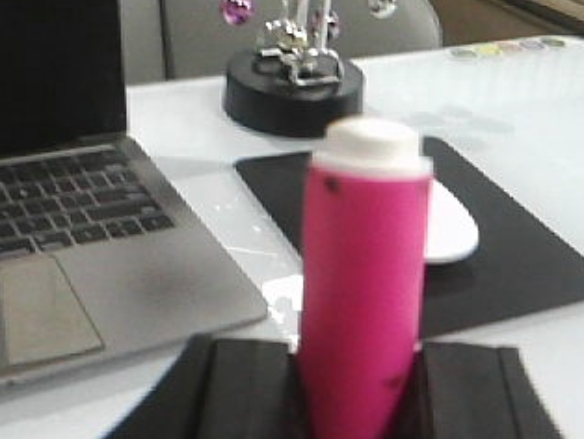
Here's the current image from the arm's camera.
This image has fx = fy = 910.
(1) camera to the spot at pixel (486,99) longer than camera to the spot at pixel (365,17)?
Solution: Nope.
(2) Is the spot at pixel (93,287) nearer the camera than the spot at pixel (361,337) is?
Solution: Nope.
(3) Less than 70 millimetres between the lens and the spot at pixel (283,348)?
Solution: Nope.
(4) distance from camera to the spot at pixel (317,121)?
Solution: 647 millimetres.
(5) how far between the spot at pixel (573,274) and the spot at pixel (283,348)
Solution: 439 millimetres.
